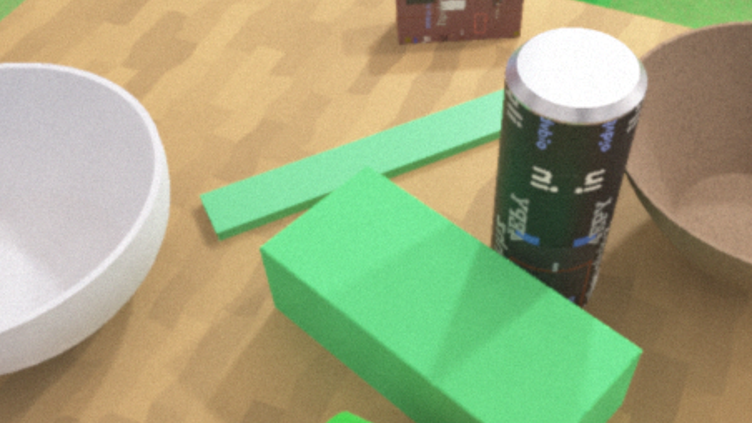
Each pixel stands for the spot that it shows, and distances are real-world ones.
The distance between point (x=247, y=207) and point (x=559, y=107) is 203 millimeters.
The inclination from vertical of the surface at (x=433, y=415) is 0 deg.
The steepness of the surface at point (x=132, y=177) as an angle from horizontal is 51 deg.
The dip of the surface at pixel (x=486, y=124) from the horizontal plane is 1 deg.
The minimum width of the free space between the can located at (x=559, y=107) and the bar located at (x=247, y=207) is 73 millimeters.
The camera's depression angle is 48 deg.
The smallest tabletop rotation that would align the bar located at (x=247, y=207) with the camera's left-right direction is 25 deg.
